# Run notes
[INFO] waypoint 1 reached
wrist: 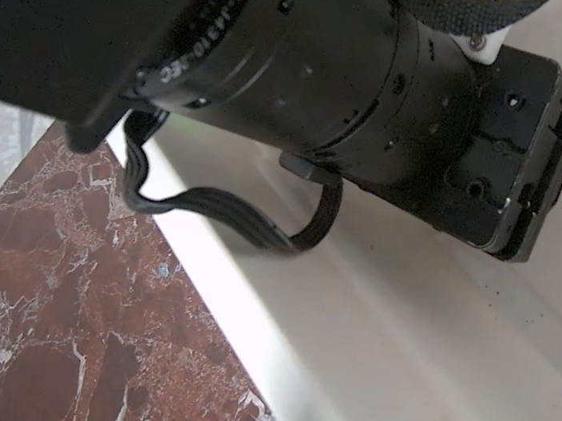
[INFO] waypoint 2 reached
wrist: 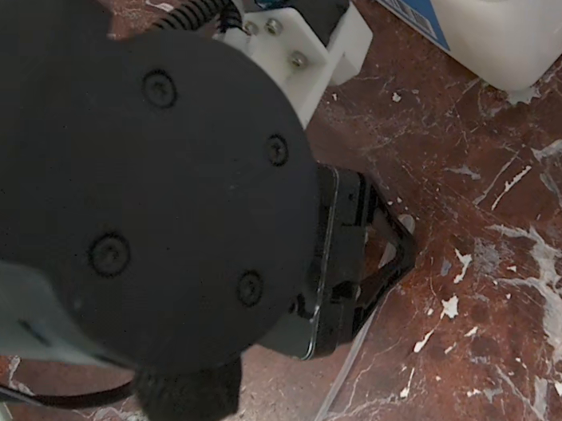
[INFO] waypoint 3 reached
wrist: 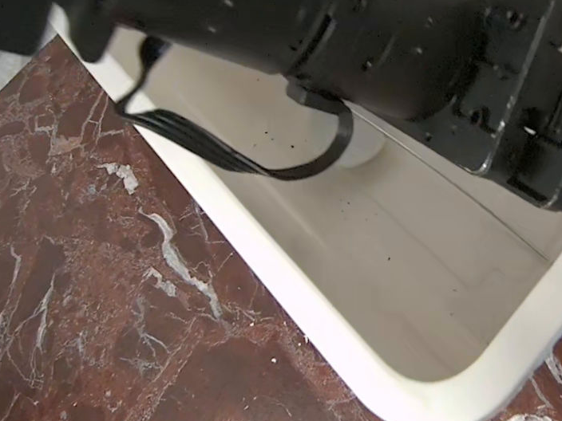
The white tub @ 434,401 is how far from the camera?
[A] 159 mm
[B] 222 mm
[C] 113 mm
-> A
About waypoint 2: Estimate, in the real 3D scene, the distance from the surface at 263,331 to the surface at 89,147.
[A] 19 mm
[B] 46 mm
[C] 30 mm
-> B
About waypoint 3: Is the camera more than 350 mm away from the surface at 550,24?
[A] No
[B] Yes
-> A
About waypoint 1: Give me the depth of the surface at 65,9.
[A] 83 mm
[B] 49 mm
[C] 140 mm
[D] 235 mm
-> A
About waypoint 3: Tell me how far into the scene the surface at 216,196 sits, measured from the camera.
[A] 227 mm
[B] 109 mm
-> A
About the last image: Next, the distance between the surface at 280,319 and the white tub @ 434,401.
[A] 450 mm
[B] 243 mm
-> B
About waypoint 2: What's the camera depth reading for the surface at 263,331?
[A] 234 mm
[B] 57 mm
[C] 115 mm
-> C
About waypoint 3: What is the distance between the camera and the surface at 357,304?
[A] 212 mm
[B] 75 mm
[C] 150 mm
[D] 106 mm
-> A
